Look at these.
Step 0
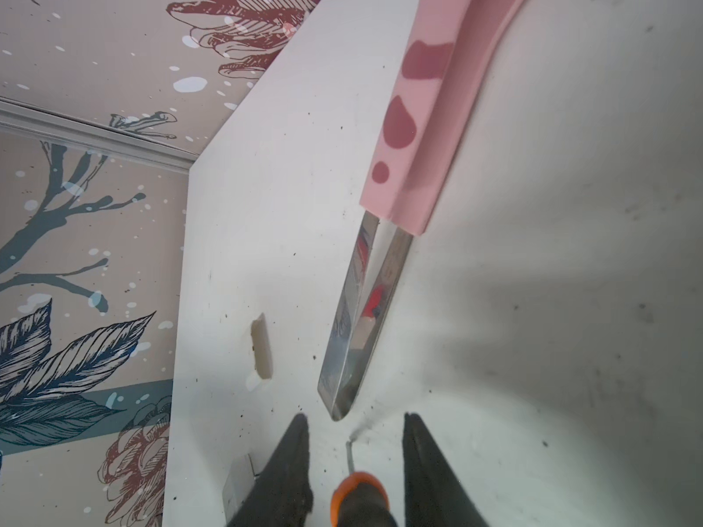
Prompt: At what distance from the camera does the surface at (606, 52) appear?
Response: 4 inches

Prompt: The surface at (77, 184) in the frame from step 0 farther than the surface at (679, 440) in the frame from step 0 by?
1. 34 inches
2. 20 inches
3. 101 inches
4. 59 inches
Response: 2

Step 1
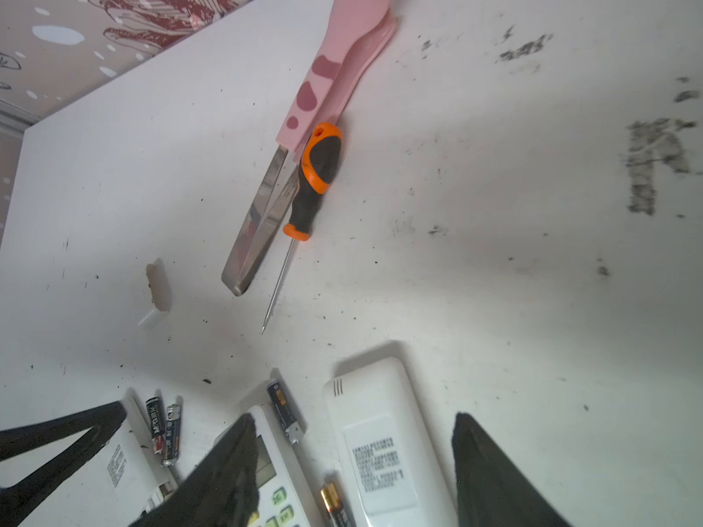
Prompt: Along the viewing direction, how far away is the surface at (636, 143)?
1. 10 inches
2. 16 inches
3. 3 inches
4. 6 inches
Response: 4

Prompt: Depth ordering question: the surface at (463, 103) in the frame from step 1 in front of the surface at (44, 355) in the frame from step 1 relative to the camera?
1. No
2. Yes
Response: 2

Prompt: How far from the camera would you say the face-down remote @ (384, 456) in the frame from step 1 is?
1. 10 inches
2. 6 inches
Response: 2

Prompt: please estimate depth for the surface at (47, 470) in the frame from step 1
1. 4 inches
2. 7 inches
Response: 2

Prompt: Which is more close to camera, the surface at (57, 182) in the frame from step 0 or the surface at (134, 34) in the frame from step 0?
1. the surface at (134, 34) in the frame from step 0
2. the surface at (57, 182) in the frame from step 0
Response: 1

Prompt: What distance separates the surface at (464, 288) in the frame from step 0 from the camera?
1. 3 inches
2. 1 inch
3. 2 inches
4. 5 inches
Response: 4

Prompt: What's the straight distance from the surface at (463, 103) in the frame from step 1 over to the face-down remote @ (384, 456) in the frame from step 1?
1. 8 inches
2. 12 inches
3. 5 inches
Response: 1

